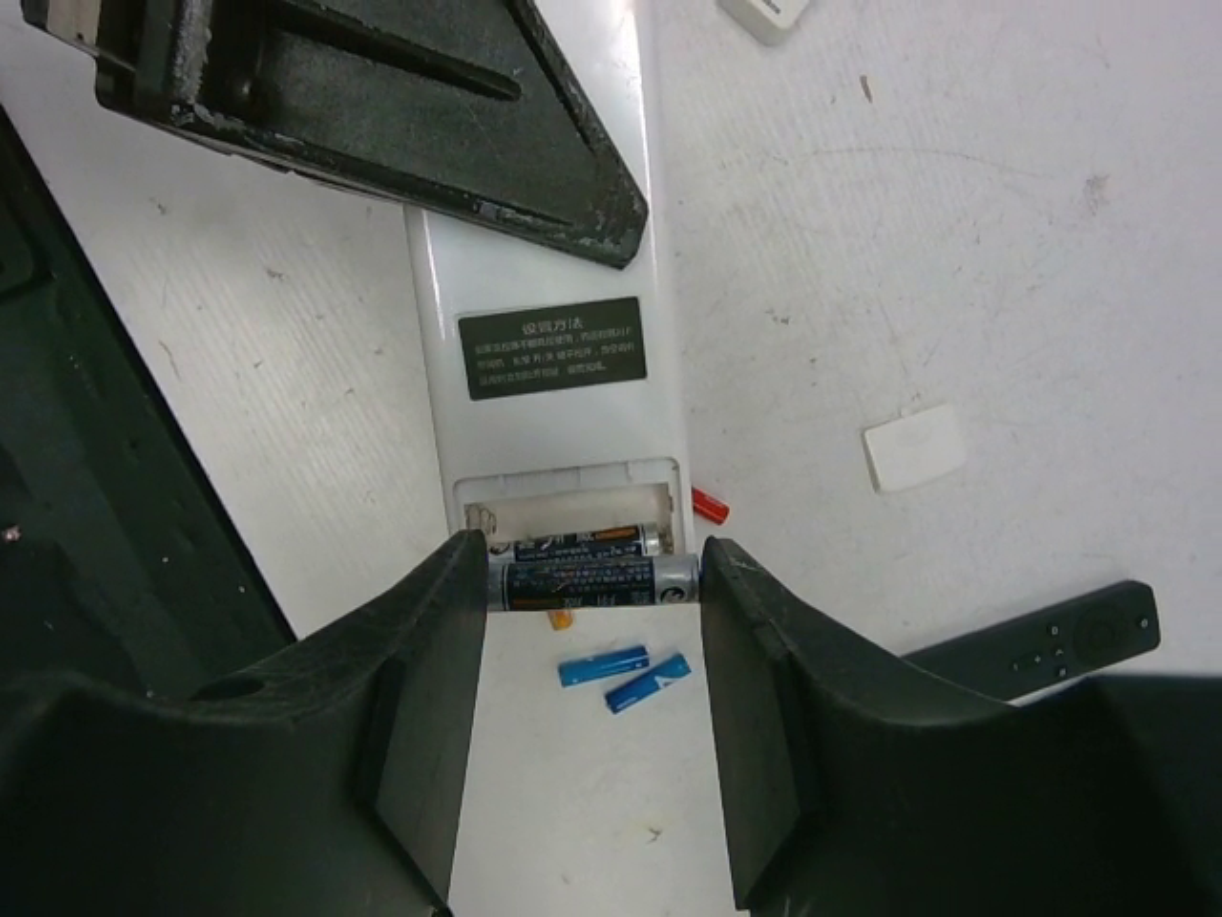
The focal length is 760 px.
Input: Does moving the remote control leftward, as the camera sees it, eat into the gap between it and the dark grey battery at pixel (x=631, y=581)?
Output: yes
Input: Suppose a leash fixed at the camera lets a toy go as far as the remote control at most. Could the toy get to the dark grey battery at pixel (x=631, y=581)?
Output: yes
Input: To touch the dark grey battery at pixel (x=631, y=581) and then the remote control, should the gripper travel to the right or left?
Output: right
